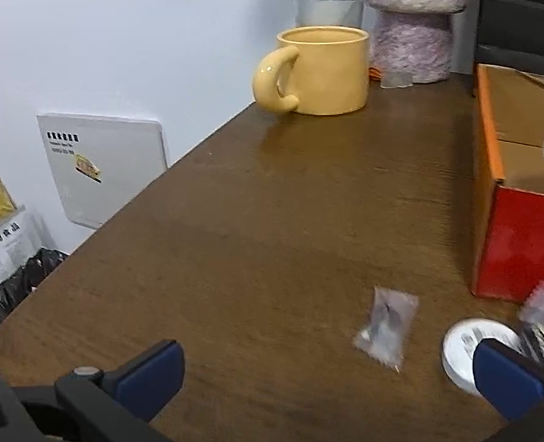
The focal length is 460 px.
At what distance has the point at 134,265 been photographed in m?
0.276

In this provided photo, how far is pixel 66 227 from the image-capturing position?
1.273 meters

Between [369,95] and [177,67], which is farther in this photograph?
[177,67]

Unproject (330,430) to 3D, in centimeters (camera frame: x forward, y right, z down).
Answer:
(17.4, 2.2, 8.6)

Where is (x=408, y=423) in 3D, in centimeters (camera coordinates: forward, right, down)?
(17.2, 5.5, 8.5)

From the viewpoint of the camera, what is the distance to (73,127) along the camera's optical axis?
3.330 ft

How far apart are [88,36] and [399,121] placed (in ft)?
2.405

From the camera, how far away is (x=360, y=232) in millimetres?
288

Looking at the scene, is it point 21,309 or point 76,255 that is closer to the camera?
point 21,309

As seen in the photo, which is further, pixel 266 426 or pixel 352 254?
pixel 352 254

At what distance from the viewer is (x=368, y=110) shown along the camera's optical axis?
18.30 inches

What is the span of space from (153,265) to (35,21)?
937mm

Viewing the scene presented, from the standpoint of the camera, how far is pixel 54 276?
10.78 inches

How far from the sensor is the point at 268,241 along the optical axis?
0.286m

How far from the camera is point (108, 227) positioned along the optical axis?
1.030 feet

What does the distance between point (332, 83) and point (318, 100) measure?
22 mm

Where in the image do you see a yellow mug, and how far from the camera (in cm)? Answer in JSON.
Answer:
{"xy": [321, 68], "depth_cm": 42.6}

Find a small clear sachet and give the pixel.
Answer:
[384,326]

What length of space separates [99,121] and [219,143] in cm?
66.5
